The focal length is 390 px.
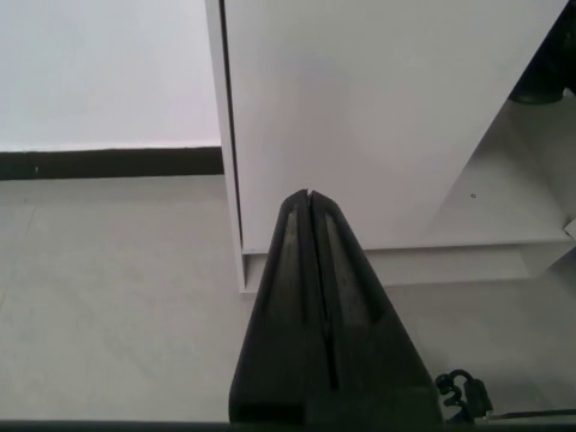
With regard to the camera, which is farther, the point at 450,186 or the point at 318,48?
the point at 450,186

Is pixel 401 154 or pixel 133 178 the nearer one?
pixel 401 154

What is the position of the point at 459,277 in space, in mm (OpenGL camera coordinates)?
(313, -114, -724)

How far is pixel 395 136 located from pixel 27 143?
67.5 cm

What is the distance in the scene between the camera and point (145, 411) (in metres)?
0.564

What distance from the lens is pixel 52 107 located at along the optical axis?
2.167 feet

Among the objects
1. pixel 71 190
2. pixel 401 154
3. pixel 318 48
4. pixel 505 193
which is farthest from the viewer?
pixel 71 190

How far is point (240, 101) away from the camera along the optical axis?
0.354 meters

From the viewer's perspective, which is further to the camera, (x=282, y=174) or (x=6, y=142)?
(x=6, y=142)

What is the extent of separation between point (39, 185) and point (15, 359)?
1.142 feet

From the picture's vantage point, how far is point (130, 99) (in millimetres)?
664

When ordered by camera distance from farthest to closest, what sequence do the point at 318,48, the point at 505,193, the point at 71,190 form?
the point at 71,190 → the point at 505,193 → the point at 318,48

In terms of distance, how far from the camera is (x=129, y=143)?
736mm

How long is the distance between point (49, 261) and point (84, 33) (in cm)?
39.5

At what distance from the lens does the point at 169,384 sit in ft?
1.931

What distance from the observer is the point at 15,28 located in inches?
21.97

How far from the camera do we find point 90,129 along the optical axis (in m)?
0.702

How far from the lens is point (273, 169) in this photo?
430mm

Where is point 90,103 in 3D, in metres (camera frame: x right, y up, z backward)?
(-0.345, 0.195, -0.664)

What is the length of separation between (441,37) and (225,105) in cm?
19.2

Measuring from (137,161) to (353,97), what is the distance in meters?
0.538

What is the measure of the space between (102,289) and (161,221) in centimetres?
16.3

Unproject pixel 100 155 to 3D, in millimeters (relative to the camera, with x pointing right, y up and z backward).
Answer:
(-367, 118, -742)
